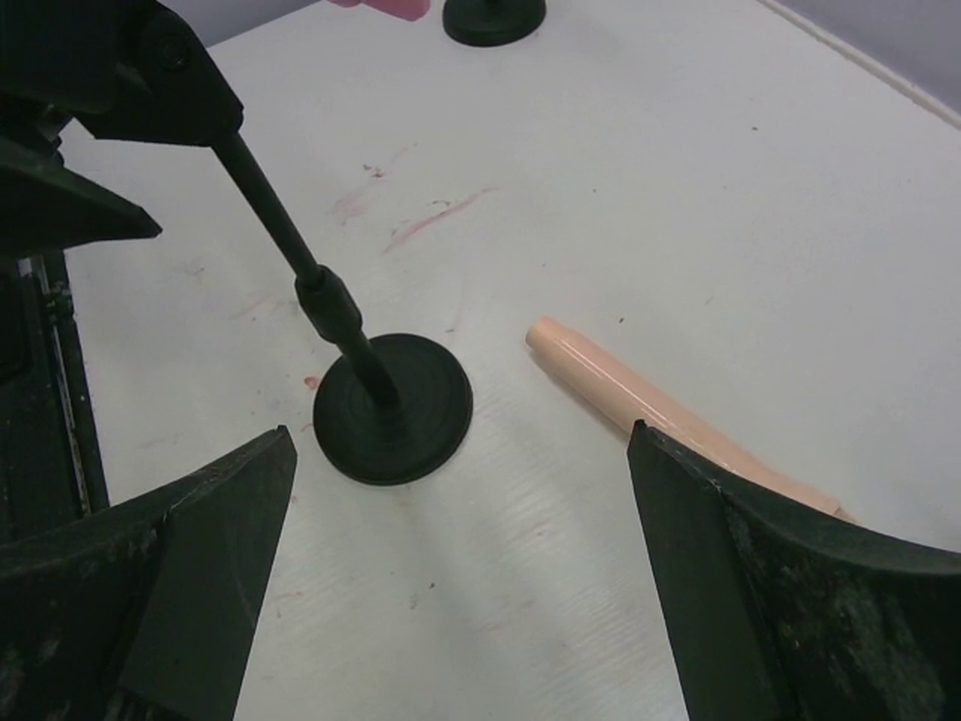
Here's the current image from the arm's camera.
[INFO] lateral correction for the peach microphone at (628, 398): right
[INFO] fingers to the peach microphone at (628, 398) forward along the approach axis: 13.5 cm
